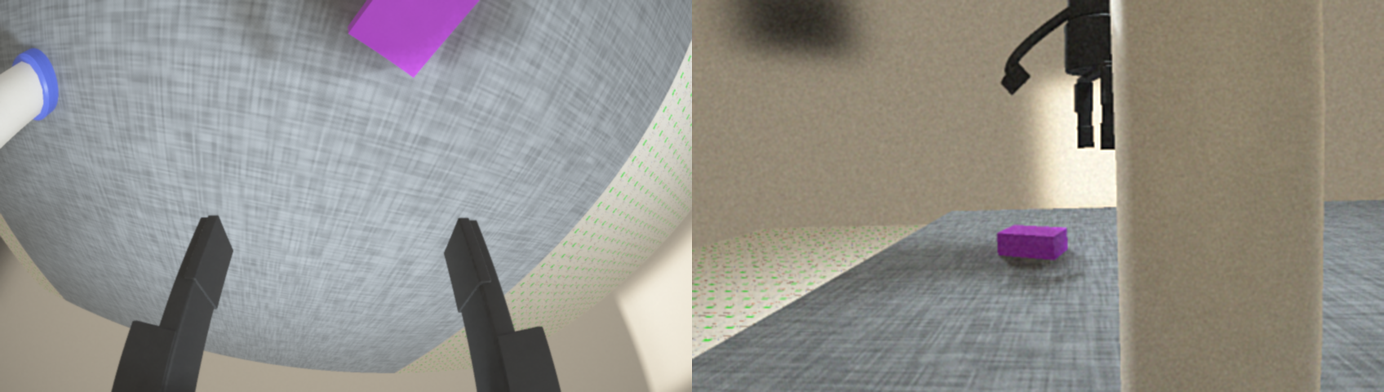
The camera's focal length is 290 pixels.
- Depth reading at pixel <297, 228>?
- The camera is separated from pixel <297, 228> by 0.346 meters.
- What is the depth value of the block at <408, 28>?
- Along the camera's viewing axis, the block at <408, 28> is 0.168 meters out.
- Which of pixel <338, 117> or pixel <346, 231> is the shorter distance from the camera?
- The nearer to the camera, of pixel <338, 117> and pixel <346, 231>, is pixel <338, 117>.
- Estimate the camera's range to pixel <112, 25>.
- The depth at pixel <112, 25> is 0.171 meters.
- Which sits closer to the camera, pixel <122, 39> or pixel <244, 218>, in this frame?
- In the depth comparison of pixel <122, 39> and pixel <244, 218>, the closer one is pixel <122, 39>.
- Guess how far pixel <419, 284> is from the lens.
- From the look of it, pixel <419, 284> is 0.438 meters from the camera.
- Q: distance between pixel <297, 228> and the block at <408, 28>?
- The vector from pixel <297, 228> to the block at <408, 28> has a length of 0.254 meters.
